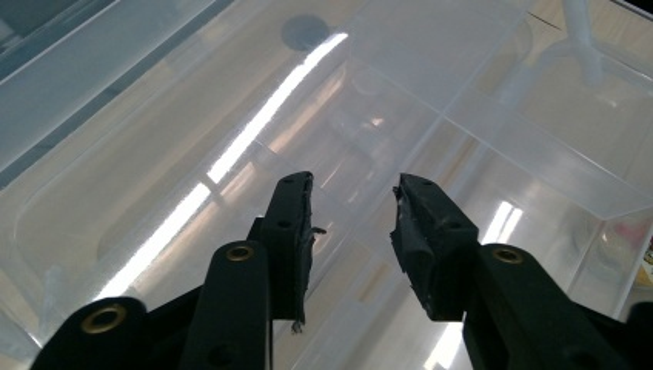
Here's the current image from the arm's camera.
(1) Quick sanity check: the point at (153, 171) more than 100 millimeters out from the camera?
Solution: Yes
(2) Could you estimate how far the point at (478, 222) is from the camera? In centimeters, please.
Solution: The depth is 27.1 centimeters.
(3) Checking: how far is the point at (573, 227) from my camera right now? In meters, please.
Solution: It's about 0.272 meters away.
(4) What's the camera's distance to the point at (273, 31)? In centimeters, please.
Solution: Close to 33.6 centimeters.
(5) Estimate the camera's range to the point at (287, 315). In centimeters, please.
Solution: The point at (287, 315) sits about 8.0 centimeters away.
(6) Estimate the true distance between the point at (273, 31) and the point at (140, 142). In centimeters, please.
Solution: Straight line: 16.7 centimeters.
